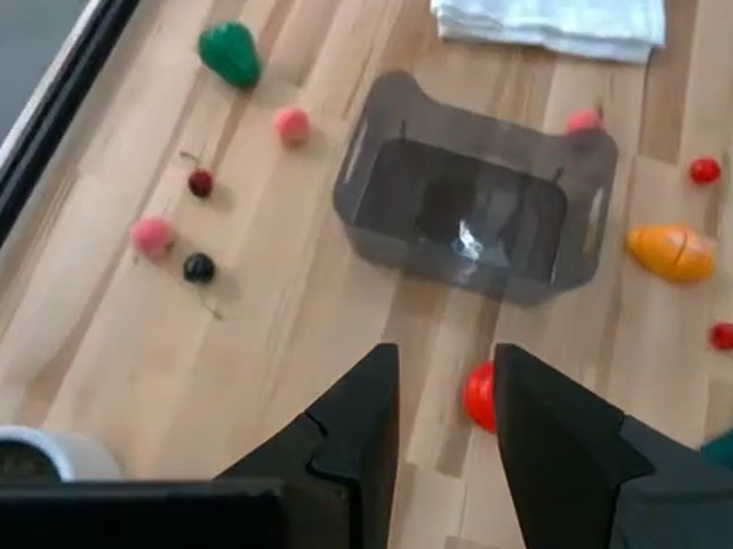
Input: closer one? the point at 206,140 / the point at 28,4
Return JSON.
Output: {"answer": "point at 206,140"}
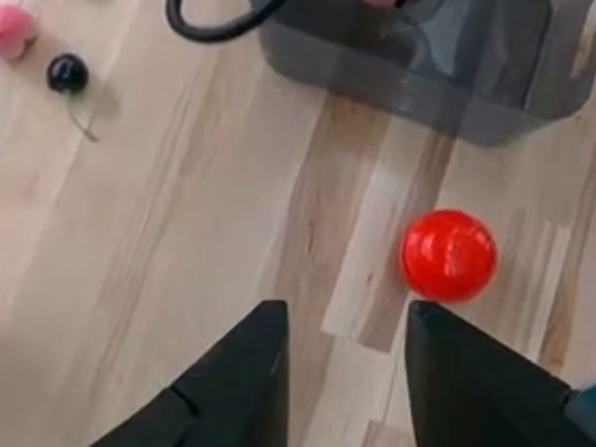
Input: closer one? the point at 139,428 / the point at 367,205
Return JSON.
Output: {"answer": "point at 139,428"}
